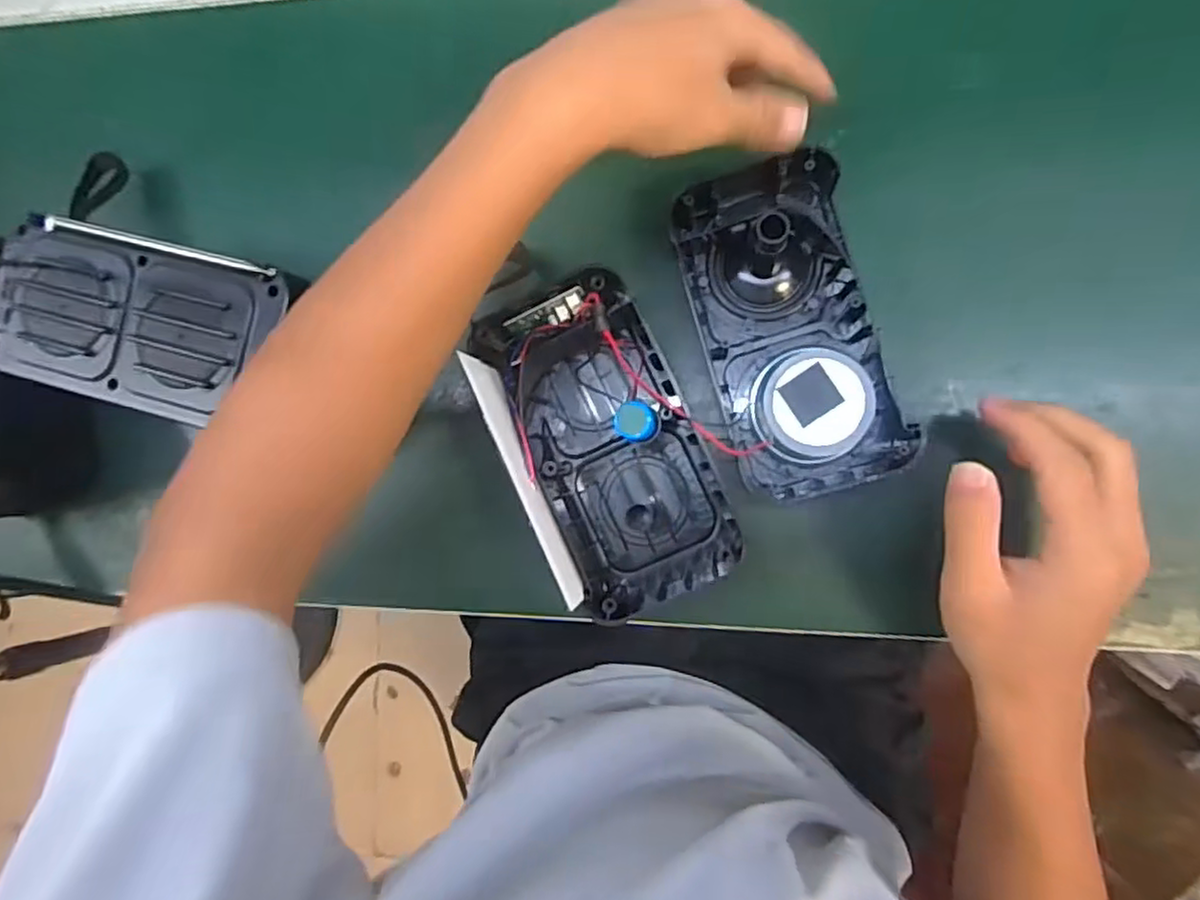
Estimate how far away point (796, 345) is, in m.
0.35
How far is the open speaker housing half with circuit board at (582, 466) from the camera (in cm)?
37.5
